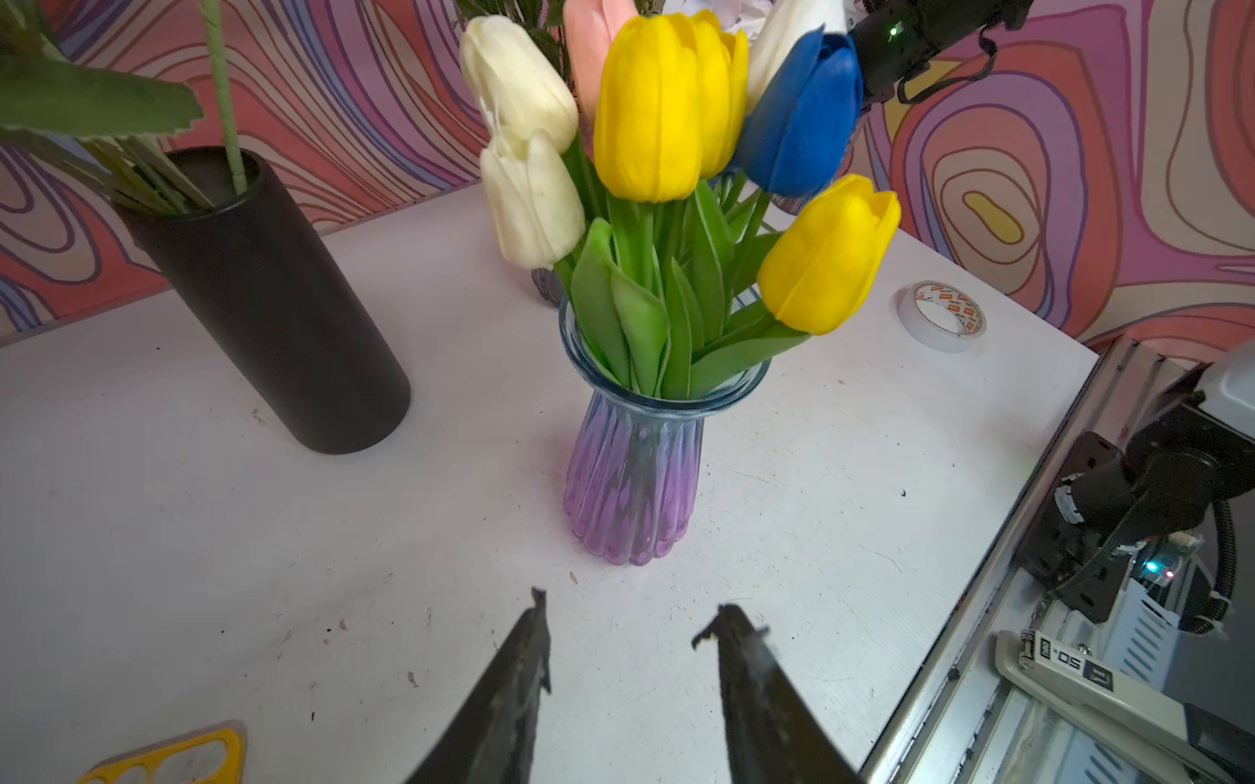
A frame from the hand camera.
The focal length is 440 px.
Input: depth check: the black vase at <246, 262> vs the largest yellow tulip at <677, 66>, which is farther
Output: the black vase
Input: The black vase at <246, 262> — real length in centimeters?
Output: 19.6 centimeters
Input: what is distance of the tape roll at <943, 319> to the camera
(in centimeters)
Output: 52.9 centimeters
